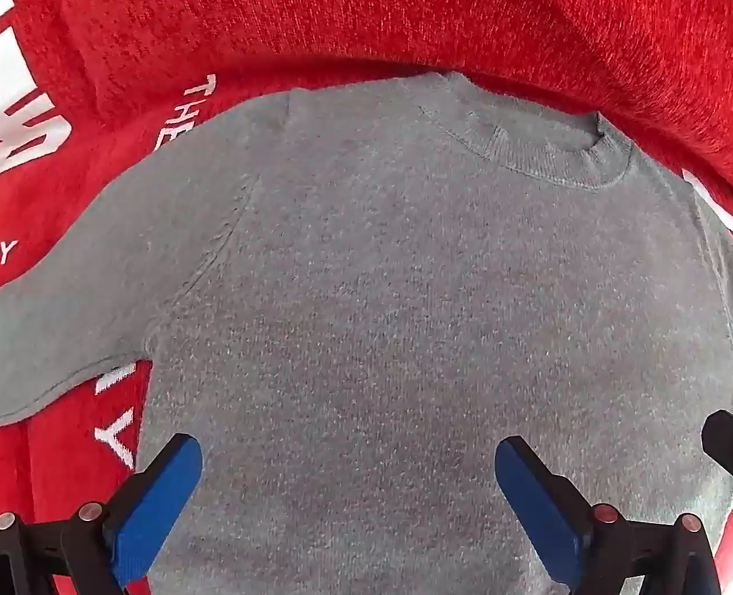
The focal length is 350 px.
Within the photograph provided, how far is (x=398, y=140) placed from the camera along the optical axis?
0.740ft

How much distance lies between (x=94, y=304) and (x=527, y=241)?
29.2cm

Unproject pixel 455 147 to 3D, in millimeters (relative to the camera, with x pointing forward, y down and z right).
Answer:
(224, -104, 62)

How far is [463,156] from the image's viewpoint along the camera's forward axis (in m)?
0.222

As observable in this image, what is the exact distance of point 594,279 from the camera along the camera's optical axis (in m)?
0.190

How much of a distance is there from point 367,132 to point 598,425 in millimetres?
235

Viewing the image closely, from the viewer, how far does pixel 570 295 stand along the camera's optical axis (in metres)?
0.187

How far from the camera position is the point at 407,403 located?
17.2 cm

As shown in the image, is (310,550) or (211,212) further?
(211,212)

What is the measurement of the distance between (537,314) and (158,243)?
24.2cm

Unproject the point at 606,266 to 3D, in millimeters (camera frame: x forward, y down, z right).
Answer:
(192, -25, 157)

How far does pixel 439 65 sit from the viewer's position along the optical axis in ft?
0.743

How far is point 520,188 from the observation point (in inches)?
8.43

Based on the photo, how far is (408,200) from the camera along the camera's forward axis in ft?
0.697

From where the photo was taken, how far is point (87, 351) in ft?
0.608

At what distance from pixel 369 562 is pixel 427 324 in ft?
0.424

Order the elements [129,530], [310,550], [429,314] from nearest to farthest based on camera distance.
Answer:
[129,530], [310,550], [429,314]

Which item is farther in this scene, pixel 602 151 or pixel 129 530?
pixel 602 151

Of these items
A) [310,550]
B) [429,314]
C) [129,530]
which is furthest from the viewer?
[429,314]

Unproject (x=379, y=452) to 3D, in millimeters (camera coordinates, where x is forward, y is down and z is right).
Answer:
(163, 76, 7)

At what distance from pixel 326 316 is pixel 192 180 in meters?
0.140

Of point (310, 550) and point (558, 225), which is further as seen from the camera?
point (558, 225)

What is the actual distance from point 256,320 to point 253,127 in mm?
145
